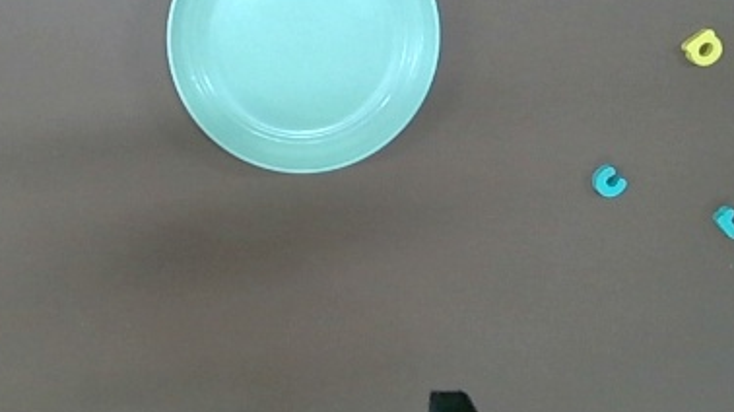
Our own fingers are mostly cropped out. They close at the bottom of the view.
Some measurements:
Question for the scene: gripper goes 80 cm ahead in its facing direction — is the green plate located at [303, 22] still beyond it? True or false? false
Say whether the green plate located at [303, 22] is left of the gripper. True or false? false
